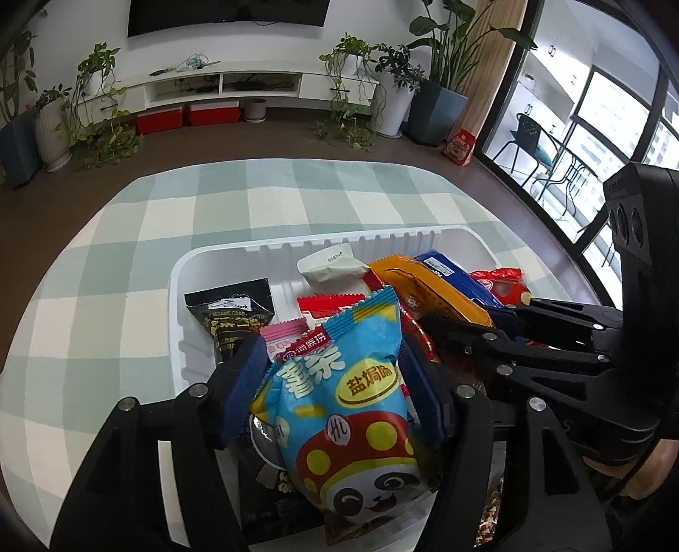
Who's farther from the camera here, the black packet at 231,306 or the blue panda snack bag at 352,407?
Comparing how far the black packet at 231,306 and the blue panda snack bag at 352,407 are from the camera, the farther is the black packet.
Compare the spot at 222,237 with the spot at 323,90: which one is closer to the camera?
Of the spot at 222,237 and the spot at 323,90, nearest the camera position is the spot at 222,237.
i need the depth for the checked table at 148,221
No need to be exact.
In this image, the depth of the checked table at 148,221 is roughly 209 millimetres.
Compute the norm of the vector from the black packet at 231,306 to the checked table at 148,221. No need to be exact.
Straight-line distance, the black packet at 231,306 to the checked table at 148,221: 155 millimetres.
